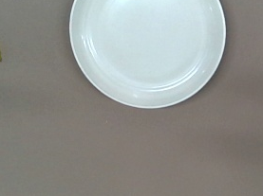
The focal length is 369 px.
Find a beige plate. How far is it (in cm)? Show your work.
Pixel: (147, 29)
Endpoints: (69, 30), (225, 30)
Size in the image = 225 − 69 = 156 px
True size ≈ 19.9 cm
Distance from the camera = focal length × true size / size in the image = 369 × 19.9 / 156 = 47.1 cm
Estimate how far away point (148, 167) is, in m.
0.542
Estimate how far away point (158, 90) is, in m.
0.501
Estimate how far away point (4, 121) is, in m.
0.530
